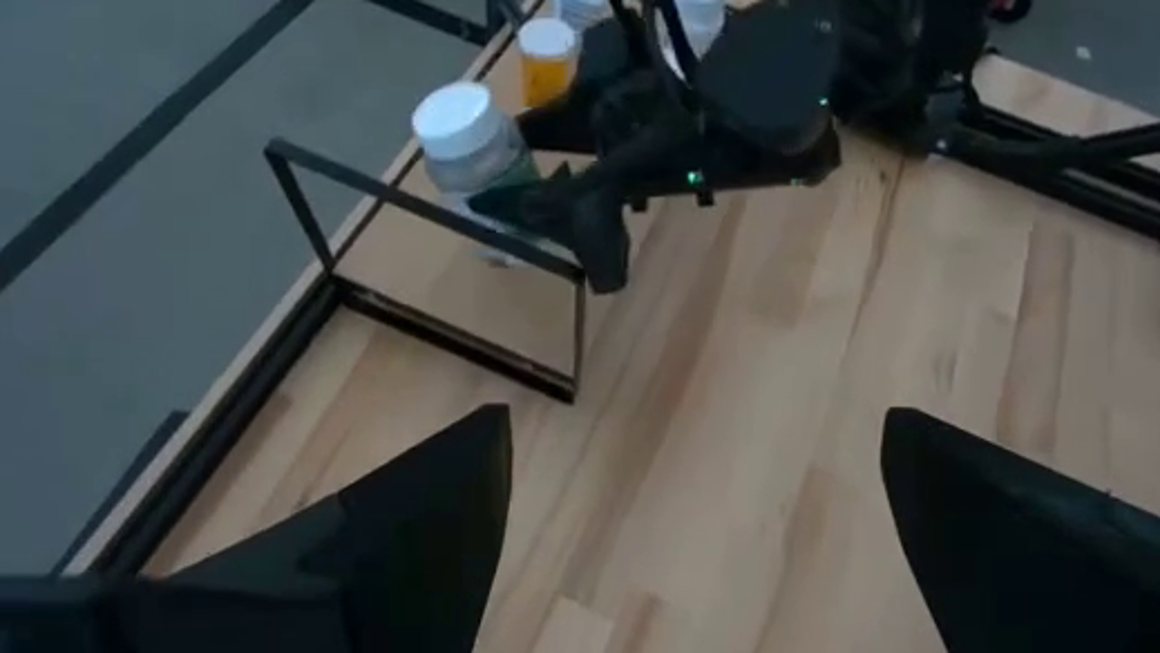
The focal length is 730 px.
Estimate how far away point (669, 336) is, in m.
0.593
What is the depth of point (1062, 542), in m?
0.069
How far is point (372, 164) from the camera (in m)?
1.686
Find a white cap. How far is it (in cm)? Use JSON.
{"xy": [457, 119], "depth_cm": 41.9}
